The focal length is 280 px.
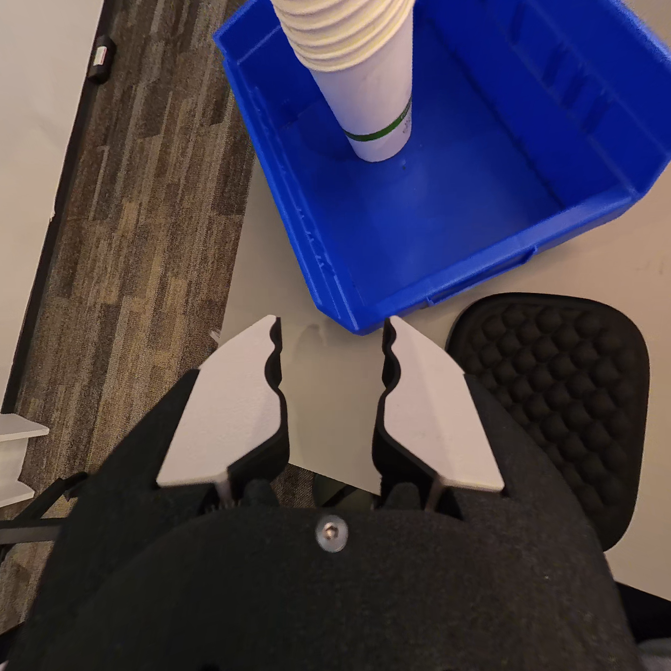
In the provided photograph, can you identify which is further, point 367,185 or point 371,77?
point 367,185

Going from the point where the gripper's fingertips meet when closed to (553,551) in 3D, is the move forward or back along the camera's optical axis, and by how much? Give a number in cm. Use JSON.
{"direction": "back", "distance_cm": 9.3}

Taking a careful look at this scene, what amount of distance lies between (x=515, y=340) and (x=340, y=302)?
0.138 metres

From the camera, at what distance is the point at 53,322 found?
1738 mm

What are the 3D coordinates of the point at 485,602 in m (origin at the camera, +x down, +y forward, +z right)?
(0.040, 0.042, 0.022)

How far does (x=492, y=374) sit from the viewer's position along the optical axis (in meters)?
0.219

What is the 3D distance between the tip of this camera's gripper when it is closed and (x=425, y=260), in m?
0.159

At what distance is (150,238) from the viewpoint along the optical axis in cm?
151.6

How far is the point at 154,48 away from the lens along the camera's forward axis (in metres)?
1.733

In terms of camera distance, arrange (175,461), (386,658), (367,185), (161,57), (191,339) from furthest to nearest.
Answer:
(161,57) → (191,339) → (367,185) → (175,461) → (386,658)

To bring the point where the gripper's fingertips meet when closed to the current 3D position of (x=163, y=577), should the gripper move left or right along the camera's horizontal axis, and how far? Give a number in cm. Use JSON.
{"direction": "left", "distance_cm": 2.6}

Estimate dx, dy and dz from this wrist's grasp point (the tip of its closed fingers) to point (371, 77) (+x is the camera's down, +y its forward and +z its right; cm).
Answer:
(-17.7, 5.8, 2.7)

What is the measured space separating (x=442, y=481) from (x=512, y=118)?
31.0 centimetres

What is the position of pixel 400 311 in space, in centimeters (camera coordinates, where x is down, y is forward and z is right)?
(-1.9, 22.2, 5.1)

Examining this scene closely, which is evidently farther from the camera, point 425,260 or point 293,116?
point 293,116

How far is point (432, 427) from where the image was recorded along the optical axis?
0.242 ft

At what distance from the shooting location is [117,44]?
6.247 ft

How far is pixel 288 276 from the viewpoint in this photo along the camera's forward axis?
0.315 metres

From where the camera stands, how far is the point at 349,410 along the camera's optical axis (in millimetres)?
272

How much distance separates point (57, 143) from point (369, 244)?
103.42 inches

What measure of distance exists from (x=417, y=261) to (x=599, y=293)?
0.141 metres

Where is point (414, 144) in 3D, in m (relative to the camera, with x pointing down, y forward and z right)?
(-0.191, 0.282, 0.079)

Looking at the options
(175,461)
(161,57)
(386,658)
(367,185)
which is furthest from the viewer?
(161,57)

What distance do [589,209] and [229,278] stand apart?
1.292 metres

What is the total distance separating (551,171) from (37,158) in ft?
8.791

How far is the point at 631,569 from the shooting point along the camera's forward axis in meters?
0.192
